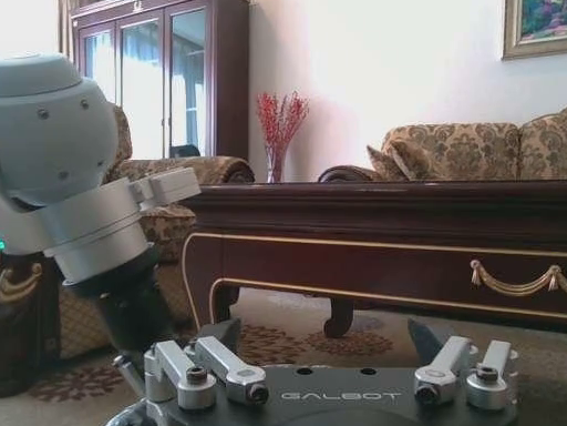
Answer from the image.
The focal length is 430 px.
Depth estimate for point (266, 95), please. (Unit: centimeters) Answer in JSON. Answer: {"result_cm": 301.4}
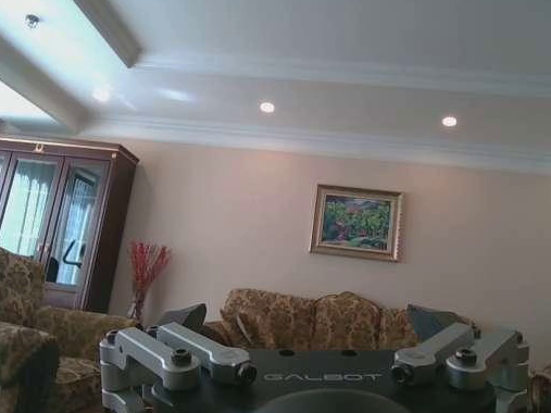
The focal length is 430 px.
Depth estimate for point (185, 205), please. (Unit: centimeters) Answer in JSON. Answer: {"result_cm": 406.3}
